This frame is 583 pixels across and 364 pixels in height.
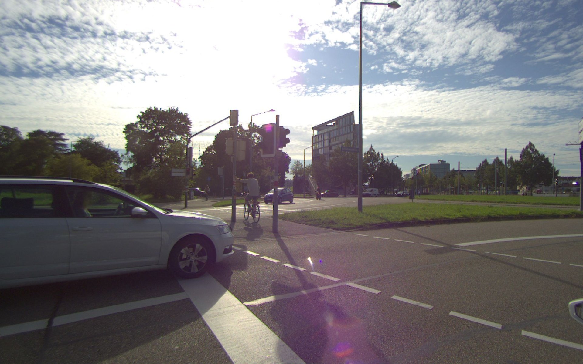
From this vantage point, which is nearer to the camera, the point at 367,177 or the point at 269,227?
the point at 269,227

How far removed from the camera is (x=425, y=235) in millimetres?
8431

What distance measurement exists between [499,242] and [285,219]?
7.05 meters

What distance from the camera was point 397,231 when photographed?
30.0ft

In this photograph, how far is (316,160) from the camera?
6609 centimetres

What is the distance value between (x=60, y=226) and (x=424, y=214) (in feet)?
37.8

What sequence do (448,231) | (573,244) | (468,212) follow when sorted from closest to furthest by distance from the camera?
(573,244)
(448,231)
(468,212)

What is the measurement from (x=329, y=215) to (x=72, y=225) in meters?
8.85

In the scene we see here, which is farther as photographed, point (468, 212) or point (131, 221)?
point (468, 212)

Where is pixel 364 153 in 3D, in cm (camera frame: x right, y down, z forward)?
(1821, -773, 7691)

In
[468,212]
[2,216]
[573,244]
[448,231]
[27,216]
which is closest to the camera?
[2,216]

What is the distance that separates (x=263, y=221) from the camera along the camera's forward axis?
1094 centimetres

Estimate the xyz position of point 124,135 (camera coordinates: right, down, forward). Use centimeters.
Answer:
(-3933, -1092, 6949)

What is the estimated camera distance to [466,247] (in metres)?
6.90

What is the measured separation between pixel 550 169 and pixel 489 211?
87893mm

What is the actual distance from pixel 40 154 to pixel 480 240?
83.6 metres

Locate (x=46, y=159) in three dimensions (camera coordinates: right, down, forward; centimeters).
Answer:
(-5521, -527, 6682)

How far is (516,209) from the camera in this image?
14368mm

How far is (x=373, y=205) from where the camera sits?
1619 cm

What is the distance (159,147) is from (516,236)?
68.7m

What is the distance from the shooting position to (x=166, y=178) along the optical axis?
98.3ft

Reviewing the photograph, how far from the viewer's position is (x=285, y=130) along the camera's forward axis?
29.6 feet

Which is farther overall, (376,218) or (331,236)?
(376,218)
